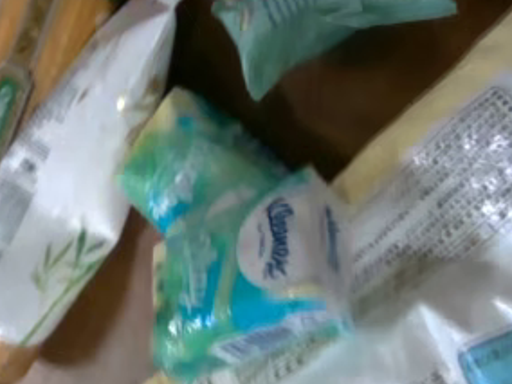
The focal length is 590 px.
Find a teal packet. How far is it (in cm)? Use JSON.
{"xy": [253, 267], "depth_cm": 17.9}
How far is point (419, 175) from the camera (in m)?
0.189
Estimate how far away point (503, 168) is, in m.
0.170
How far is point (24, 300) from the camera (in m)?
0.283
